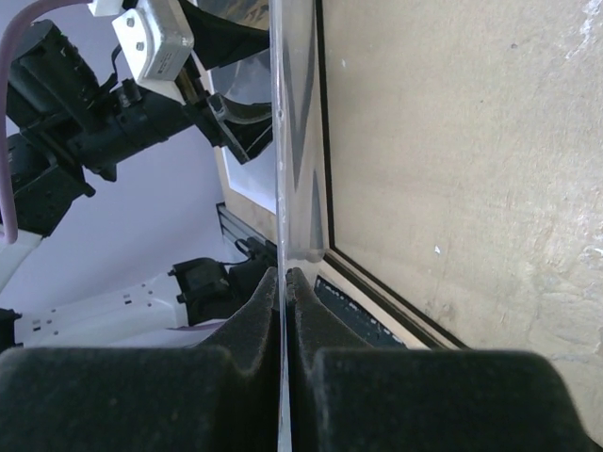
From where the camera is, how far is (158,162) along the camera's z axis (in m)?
0.783

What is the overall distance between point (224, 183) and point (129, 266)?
0.859 ft

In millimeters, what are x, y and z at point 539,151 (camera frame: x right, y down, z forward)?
(119, -37, 207)

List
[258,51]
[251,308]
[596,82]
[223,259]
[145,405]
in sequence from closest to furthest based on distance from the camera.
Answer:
[145,405] → [251,308] → [596,82] → [258,51] → [223,259]

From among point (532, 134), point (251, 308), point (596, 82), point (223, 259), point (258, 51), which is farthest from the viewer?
point (223, 259)

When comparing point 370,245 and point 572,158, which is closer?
point 572,158

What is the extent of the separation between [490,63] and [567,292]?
0.413ft

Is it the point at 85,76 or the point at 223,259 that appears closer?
the point at 85,76

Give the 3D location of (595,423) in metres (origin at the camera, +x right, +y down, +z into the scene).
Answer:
(0.157, 0.106, 0.219)

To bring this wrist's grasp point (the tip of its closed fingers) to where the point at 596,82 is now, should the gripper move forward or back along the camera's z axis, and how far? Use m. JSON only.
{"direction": "forward", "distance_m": 0.026}

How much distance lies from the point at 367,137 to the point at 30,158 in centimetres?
27.9

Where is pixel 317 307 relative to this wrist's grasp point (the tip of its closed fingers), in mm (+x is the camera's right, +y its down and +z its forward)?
(10, 3, -47)

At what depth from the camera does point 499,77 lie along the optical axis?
0.215 metres

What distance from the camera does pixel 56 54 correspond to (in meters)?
0.294

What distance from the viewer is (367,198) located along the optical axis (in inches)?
14.00

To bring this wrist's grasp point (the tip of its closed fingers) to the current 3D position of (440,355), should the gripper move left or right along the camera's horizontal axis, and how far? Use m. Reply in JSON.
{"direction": "right", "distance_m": 0.018}

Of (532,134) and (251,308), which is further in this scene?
(532,134)

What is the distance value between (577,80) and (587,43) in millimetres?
15

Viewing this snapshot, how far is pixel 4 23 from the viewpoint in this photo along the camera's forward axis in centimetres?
62.3

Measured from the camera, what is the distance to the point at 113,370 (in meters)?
0.032

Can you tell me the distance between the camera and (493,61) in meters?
0.215

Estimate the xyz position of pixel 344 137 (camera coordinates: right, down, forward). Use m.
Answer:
(0.037, -0.078, 0.361)

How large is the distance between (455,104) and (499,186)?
5.5 centimetres

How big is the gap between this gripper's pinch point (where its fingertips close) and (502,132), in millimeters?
151

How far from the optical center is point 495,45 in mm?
212

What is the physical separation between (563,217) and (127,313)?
47.2 cm

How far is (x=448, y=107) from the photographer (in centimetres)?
25.0
